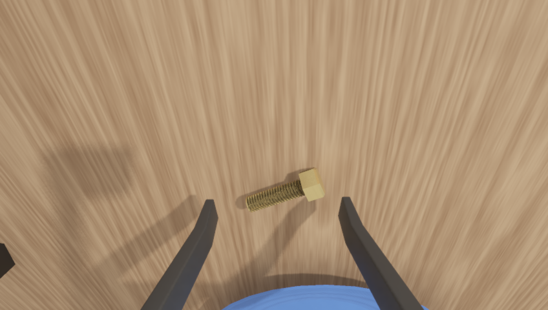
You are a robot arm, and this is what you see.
Could you estimate how far the bolt @ (289,191) is from the camera (mm)? Tell me briefly.
Looks like 158 mm.

Work out how far the spot at pixel (158,63) is from the camera's viewpoint. In mm, please. Answer in a sentence.
The spot at pixel (158,63) sits about 133 mm away.

I want the one farther from the camera, the spot at pixel (218,287) or the spot at pixel (469,236). Answer in a sentence.
That would be the spot at pixel (218,287).

Which object has the greater depth, the spot at pixel (229,210) or the spot at pixel (8,250)? Answer in a sentence.
The farther one is the spot at pixel (8,250).

Does the spot at pixel (290,86) or the spot at pixel (349,185) sit farther from the camera? Answer in a sentence.
I'd go with the spot at pixel (349,185).

distance the bolt @ (289,191) and the spot at pixel (218,287)
In mm, please. Tell me briefly.
Just about 151 mm.

